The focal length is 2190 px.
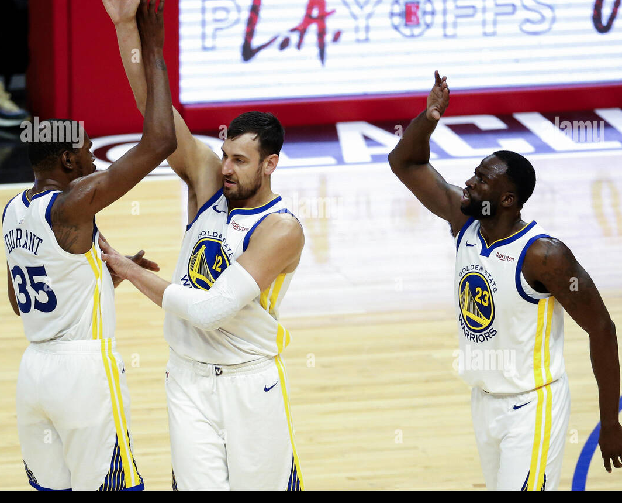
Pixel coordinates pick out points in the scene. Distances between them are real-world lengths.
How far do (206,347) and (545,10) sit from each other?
1587 cm

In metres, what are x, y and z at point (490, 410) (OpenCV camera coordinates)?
(0.65, 0.57, 7.91)

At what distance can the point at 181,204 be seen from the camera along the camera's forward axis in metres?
18.7

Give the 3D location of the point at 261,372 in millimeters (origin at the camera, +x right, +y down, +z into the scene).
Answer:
(-178, 435, 7894)

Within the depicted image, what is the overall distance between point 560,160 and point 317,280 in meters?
5.71

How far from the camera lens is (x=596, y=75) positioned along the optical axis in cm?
2366

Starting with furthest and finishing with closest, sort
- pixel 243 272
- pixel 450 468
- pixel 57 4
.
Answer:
pixel 57 4 > pixel 450 468 > pixel 243 272

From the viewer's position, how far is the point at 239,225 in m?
7.87

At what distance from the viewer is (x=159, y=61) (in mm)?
7558

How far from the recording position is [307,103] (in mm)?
22756

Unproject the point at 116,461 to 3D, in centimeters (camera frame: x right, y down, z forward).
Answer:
(-71, 76, 795)

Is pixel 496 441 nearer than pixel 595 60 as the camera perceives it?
Yes

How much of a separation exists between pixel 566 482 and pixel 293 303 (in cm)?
472

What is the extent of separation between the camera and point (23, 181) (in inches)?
773

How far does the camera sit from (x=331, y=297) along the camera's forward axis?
14987 mm

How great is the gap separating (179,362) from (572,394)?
4.68 m

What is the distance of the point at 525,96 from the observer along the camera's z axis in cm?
2333

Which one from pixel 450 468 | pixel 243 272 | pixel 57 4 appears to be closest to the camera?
pixel 243 272

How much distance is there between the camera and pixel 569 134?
22195 millimetres

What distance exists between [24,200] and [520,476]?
1996mm

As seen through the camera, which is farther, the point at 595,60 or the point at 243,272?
the point at 595,60

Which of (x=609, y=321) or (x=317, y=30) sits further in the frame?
(x=317, y=30)

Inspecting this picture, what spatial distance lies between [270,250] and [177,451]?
793mm
